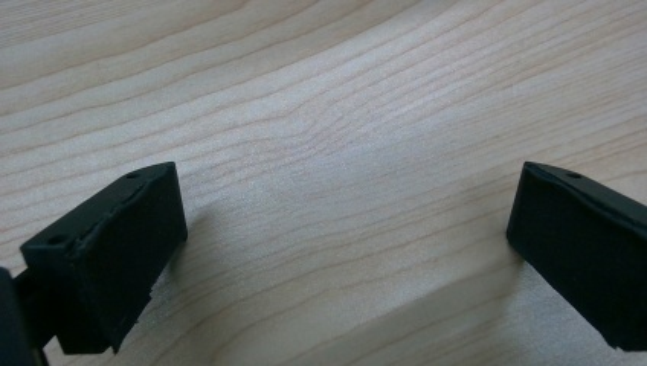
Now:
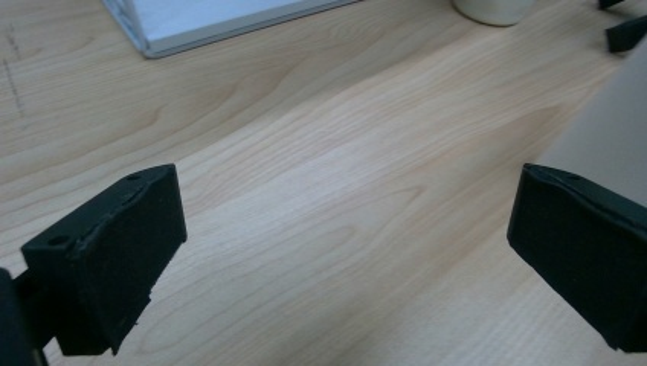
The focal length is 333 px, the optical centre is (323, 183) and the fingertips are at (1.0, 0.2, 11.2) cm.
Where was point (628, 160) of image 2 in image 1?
out of view
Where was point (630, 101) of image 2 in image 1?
out of view
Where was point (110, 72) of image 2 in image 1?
out of view
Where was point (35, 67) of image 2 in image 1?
out of view
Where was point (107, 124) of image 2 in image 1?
[180, 2]
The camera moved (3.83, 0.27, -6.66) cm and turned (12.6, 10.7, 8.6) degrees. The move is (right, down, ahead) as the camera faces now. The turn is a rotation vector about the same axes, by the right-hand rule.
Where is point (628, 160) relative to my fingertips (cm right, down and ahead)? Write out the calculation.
Same point in image 1: out of view, so can't triangulate
Estimated depth ≈ 13.9 cm
Right of the camera ≈ 12.9 cm
Down from the camera ≈ -1.0 cm
Offset = (right, down, depth) − fingertips = (12.9, -1.0, 13.9) − (1.0, 0.2, 11.2) = (11.9, -1.2, 2.7) cm
Between the fingers? no
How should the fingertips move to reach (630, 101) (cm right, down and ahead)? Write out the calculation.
Same point in image 1: out of view, so can't triangulate
Estimated depth ≈ 13.8 cm
Right of the camera ≈ 12.9 cm
Down from the camera ≈ -3.4 cm
Offset = (right, down, depth) − fingertips = (12.9, -3.4, 13.8) − (1.0, 0.2, 11.2) = (11.9, -3.6, 2.6) cm
Between the fingers? no
